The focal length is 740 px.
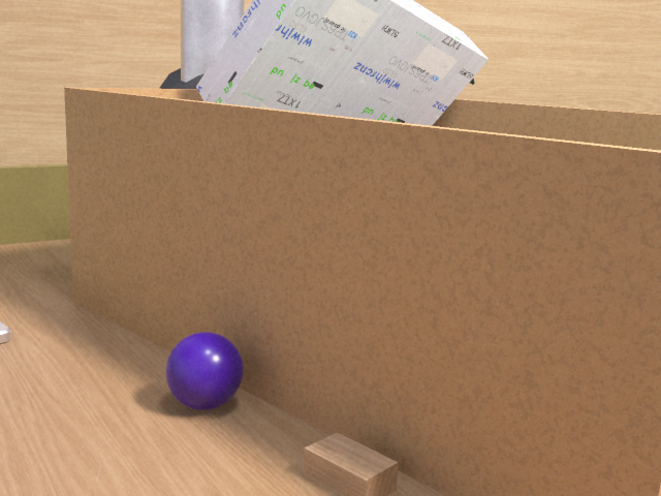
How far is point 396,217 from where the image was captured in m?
0.449

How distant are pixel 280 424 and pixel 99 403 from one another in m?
0.138

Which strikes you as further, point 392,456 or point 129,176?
point 129,176

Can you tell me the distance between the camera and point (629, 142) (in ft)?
2.402

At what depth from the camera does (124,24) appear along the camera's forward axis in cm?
275.6

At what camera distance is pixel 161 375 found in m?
0.604

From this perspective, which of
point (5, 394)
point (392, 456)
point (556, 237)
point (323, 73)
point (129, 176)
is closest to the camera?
point (556, 237)

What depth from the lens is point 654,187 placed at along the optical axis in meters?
0.338

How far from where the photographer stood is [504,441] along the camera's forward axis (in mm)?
416

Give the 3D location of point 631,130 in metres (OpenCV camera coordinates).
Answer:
(0.297, -0.116, 0.729)

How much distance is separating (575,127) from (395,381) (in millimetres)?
425

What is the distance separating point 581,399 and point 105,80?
2702 millimetres

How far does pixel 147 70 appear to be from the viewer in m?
2.807

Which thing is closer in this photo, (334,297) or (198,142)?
(334,297)

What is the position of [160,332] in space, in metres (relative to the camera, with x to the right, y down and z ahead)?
(-0.152, 0.075, 0.660)

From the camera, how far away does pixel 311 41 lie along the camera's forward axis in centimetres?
71.7

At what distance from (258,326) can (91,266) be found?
0.848 ft
